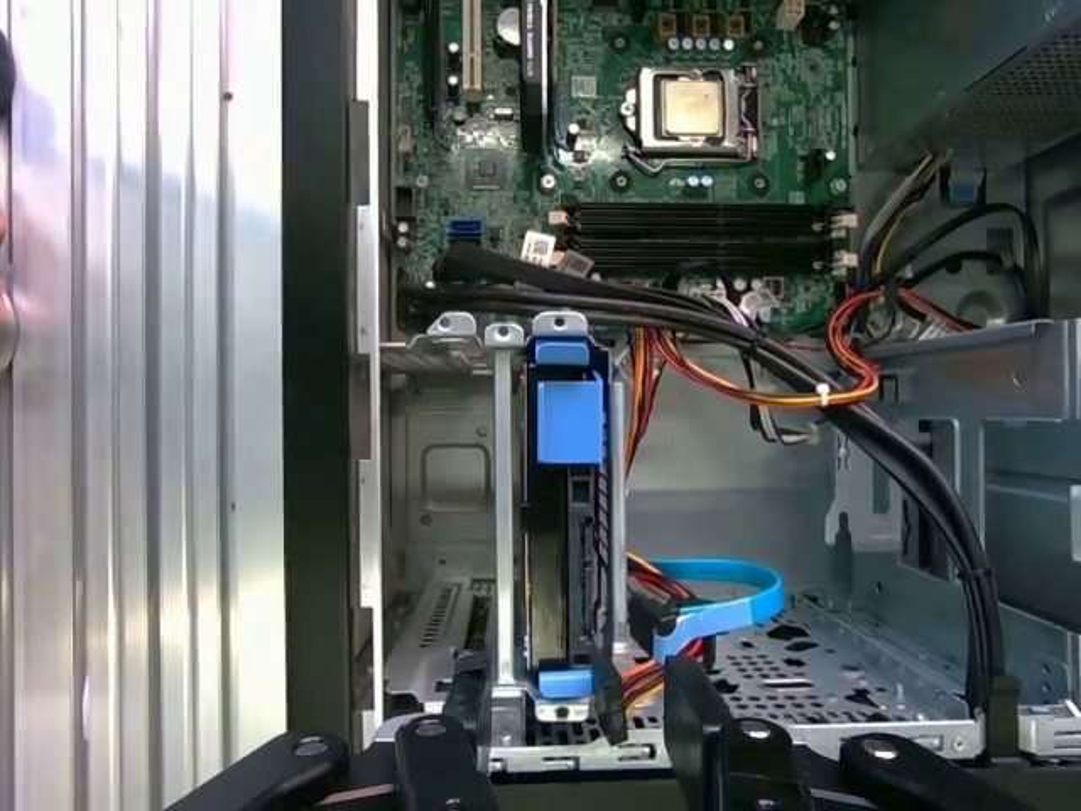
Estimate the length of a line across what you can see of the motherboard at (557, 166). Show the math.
Actual size ≈ 24.4 cm
Edges: (396, 166), (848, 166)
Size in pixels = 848 - 396 = 452 px
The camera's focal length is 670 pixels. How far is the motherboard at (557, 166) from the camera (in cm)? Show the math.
Depth = focal length * actual size / size in pixels = 670 * 24.4 / 452 = 36.2 cm
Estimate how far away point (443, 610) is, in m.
0.30
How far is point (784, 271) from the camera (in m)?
0.35
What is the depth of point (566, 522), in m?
0.22
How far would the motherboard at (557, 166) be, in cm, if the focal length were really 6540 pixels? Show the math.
Depth = focal length * actual size / size in pixels = 6540 * 24.4 / 452 = 353.0 cm
